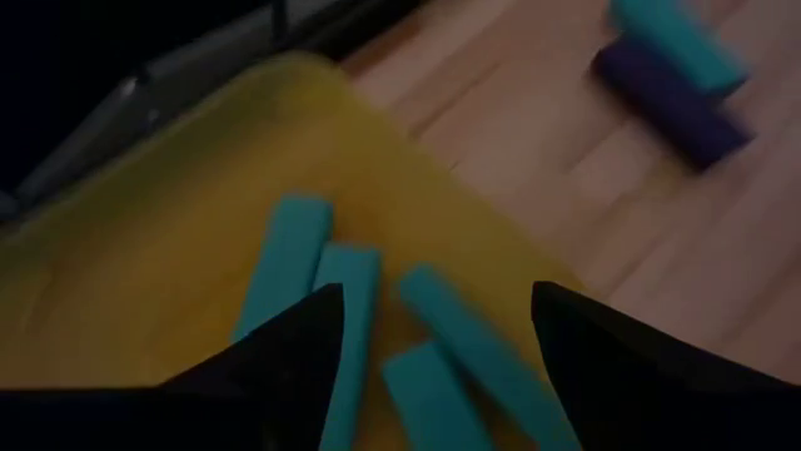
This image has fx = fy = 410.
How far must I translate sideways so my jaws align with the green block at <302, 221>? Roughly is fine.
51 mm left
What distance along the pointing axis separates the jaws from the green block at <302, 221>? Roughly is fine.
58 mm
